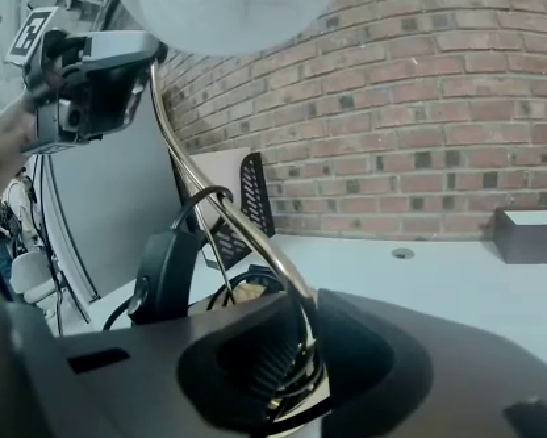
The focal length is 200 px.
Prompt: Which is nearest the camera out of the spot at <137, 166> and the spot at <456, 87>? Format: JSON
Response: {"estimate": "spot at <456, 87>"}

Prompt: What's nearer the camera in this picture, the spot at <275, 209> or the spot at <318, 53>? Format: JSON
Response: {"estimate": "spot at <318, 53>"}

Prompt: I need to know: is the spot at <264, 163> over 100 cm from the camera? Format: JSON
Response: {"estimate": false}

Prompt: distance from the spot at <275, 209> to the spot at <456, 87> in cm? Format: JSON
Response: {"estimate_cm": 65.9}

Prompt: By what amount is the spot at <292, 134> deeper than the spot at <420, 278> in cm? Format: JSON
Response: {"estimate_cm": 22.2}

